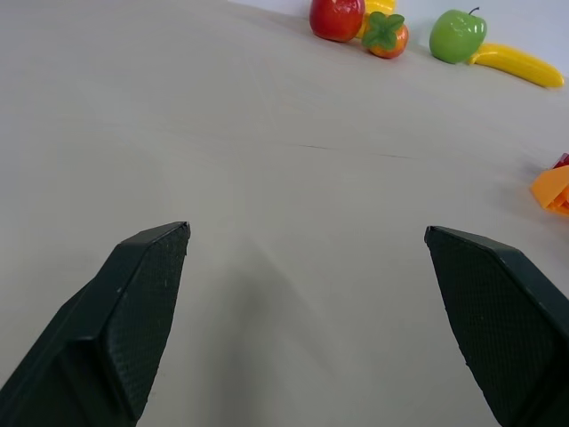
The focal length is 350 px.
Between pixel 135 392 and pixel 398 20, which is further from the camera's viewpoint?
pixel 398 20

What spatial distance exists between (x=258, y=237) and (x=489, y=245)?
0.117 m

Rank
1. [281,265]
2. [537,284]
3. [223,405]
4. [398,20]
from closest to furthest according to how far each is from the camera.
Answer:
[537,284]
[223,405]
[281,265]
[398,20]

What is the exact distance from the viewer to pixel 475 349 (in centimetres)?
7.7

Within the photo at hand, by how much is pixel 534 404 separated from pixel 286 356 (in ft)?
0.285

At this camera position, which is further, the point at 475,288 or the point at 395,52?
the point at 395,52

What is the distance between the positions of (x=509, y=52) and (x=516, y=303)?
765 mm

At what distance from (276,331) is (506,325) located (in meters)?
0.090

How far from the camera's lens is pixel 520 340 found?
0.210 feet

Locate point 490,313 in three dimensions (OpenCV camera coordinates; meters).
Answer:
(0.043, 0.021, 0.072)

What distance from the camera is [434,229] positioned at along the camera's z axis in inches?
3.90

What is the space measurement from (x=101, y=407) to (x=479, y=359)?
0.076 meters

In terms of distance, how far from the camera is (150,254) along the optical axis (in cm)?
7.4

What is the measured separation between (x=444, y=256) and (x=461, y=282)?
1.1 cm

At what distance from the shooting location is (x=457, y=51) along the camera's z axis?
24.64 inches

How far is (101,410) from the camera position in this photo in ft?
0.199

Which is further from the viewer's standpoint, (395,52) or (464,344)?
(395,52)

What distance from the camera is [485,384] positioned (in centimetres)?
7.3

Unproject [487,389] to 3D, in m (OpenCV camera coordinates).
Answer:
(0.043, 0.037, 0.072)

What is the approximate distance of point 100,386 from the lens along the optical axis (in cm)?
6.0

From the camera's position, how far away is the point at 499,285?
0.070 metres

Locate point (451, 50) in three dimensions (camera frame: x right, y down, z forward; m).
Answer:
(0.301, -0.296, 0.625)

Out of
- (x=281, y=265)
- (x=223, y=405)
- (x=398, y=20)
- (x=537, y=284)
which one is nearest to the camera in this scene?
(x=537, y=284)
